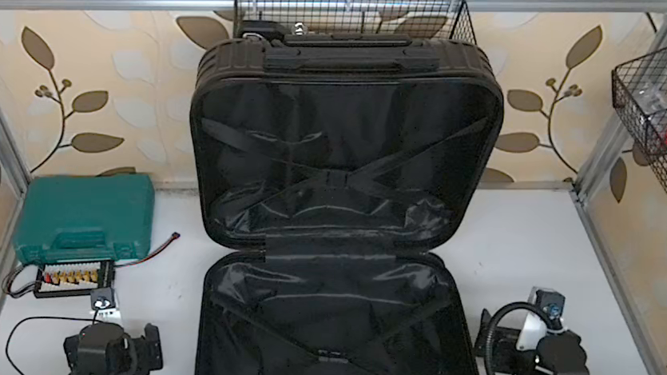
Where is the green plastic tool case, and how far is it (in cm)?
(62, 218), 113.3 cm
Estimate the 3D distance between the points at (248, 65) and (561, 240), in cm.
75.7
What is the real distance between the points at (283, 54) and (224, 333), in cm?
48.0
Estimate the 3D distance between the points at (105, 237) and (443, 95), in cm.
64.1
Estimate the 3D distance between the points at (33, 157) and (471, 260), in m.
0.907
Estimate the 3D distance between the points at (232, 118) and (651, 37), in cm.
74.1
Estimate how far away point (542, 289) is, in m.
0.816
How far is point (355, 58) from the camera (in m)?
0.738
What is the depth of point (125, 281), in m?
1.083
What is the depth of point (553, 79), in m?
1.084
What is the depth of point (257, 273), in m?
1.009
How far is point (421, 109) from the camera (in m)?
0.886
